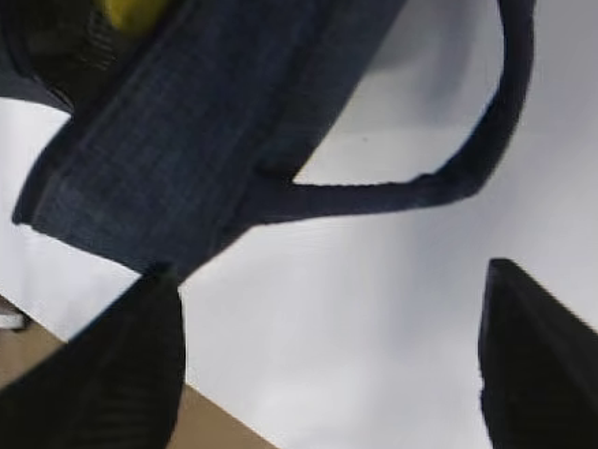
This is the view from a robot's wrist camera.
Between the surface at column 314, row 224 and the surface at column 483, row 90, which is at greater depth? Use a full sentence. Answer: Comparing the surface at column 314, row 224 with the surface at column 483, row 90, the object at greater depth is the surface at column 314, row 224.
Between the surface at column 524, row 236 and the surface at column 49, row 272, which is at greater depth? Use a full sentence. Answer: Comparing the surface at column 524, row 236 with the surface at column 49, row 272, the object at greater depth is the surface at column 49, row 272.
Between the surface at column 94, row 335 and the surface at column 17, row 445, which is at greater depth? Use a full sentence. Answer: Comparing the surface at column 94, row 335 with the surface at column 17, row 445, the object at greater depth is the surface at column 94, row 335.
